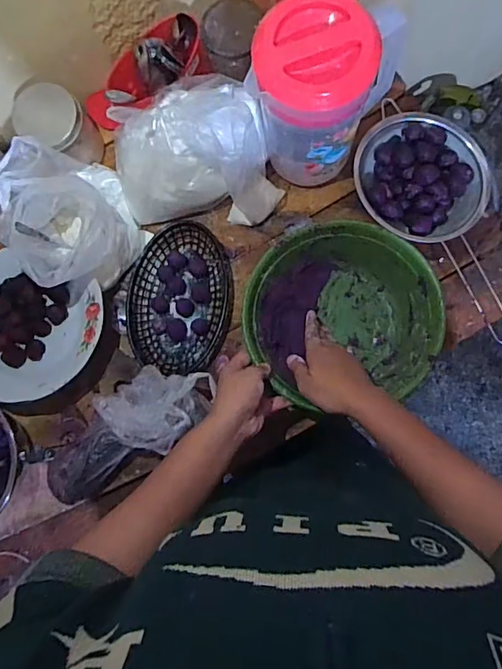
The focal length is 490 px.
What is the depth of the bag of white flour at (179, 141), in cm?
63.2
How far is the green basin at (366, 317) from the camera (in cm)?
64.8
